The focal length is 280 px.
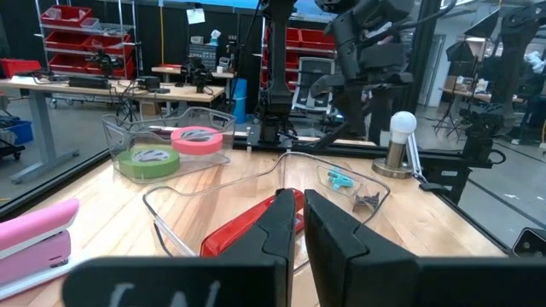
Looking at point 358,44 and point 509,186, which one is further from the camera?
point 509,186

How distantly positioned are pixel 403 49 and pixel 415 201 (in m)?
0.298

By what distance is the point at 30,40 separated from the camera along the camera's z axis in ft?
11.995

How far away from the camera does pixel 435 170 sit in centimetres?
77.5

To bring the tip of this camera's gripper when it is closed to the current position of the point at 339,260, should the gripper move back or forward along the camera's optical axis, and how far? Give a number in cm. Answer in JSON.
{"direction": "back", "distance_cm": 4.4}

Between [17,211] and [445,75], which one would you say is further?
[445,75]

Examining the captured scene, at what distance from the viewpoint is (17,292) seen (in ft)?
0.902

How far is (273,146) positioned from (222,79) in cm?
341.1

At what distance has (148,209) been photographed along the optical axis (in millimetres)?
448

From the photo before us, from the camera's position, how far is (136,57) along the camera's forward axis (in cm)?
430.4

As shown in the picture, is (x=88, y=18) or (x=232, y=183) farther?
(x=88, y=18)

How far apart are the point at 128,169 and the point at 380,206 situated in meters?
0.490

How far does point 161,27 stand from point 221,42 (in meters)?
0.932

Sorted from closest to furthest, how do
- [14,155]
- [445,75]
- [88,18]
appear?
[14,155]
[88,18]
[445,75]

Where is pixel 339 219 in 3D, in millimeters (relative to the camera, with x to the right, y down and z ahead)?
(18, 18, 78)

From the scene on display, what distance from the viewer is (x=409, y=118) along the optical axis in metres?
0.641

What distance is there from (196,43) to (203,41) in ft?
0.363

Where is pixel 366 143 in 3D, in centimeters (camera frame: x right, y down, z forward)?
(27.5, -3.8, 83.5)

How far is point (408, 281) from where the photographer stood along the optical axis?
38mm

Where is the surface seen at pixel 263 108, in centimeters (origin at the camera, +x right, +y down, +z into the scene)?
(-3.3, -12.7, 73.9)

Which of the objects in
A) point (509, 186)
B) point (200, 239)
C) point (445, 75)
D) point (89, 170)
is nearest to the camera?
point (200, 239)

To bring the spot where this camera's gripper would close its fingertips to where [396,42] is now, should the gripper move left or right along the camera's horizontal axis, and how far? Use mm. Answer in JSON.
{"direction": "right", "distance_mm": 178}

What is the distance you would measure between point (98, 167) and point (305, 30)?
3.662 meters

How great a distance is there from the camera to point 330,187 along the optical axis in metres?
0.581

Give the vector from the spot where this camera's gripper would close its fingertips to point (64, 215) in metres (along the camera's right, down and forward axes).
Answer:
(-0.232, 0.043, 0.179)

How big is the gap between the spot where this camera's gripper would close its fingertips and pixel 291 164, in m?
0.578

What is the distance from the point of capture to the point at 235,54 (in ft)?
14.097
